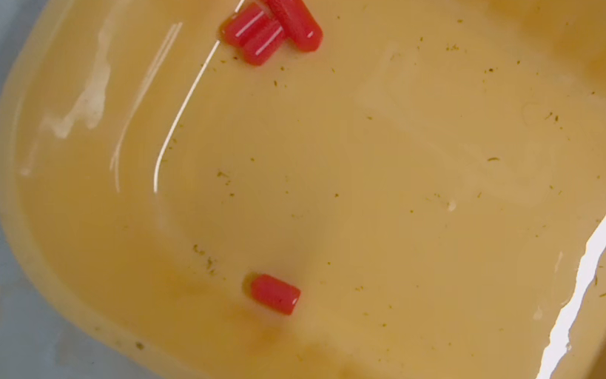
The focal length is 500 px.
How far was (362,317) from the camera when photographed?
188 millimetres

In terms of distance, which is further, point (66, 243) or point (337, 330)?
point (337, 330)

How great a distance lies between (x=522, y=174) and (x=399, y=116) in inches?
2.12

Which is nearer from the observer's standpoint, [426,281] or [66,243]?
[66,243]

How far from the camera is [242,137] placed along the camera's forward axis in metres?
0.20

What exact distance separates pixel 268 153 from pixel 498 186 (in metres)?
0.09

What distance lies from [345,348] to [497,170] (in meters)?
0.09

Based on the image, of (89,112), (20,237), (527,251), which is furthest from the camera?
(527,251)

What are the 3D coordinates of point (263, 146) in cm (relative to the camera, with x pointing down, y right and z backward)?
(-1.5, -1.3, -19.4)

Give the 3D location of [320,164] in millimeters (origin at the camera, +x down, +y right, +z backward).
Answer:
(-8, 9, -192)

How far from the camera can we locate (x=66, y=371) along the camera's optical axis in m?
0.20

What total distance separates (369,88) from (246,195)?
2.38 inches

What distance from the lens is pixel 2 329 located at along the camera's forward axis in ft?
0.67

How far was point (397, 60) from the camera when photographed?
19.2cm

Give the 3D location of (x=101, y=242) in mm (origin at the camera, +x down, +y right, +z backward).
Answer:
(16, -59, -167)

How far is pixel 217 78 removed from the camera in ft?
0.65

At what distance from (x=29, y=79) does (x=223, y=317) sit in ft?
0.29

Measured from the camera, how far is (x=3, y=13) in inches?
8.23

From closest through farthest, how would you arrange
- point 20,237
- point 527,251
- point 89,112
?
point 20,237
point 89,112
point 527,251

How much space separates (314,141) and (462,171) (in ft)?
0.19

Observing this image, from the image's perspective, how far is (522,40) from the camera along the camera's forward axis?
0.605 feet

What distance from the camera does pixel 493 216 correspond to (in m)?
0.18
